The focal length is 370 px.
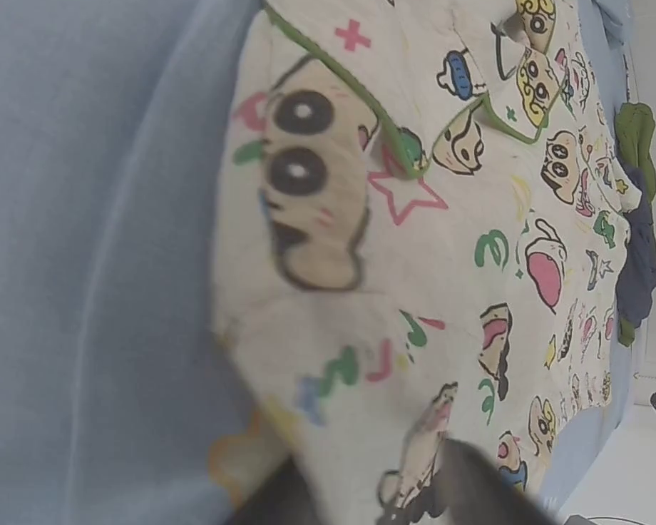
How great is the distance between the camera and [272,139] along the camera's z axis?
0.068m

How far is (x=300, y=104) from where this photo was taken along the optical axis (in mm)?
71

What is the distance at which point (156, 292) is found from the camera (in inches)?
2.61

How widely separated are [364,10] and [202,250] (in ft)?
0.217

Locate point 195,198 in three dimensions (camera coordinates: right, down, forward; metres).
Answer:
(-0.026, -0.012, 0.070)

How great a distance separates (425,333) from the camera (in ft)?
0.310

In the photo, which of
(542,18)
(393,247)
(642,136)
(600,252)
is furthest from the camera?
(642,136)

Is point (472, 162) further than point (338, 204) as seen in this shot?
Yes

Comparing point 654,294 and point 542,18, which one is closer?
point 542,18

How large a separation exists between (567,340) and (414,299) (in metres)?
0.237

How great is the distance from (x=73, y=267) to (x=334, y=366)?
5.1 centimetres

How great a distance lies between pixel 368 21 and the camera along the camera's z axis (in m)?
0.078

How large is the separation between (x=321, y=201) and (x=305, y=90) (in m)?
0.024

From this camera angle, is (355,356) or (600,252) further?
(600,252)

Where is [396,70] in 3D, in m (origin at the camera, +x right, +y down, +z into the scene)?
(0.016, -0.049, 0.086)

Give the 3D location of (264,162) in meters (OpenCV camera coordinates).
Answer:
(-0.012, -0.018, 0.068)

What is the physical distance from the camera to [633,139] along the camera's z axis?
1.751 feet

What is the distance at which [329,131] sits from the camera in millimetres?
73

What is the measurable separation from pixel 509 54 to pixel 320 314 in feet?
0.436

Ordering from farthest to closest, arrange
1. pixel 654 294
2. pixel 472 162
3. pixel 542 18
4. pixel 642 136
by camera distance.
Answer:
pixel 654 294 > pixel 642 136 > pixel 542 18 > pixel 472 162

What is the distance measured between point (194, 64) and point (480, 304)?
0.106m

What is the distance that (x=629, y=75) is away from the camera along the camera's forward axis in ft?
2.834

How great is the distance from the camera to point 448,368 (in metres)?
0.101
